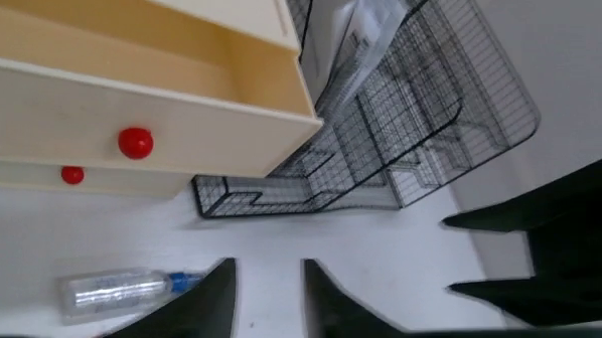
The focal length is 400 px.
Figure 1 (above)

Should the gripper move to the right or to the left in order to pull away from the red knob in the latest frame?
right
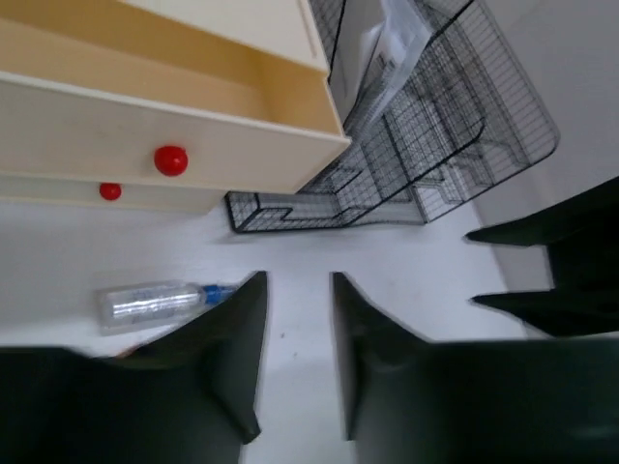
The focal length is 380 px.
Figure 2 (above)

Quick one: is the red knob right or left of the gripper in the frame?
left
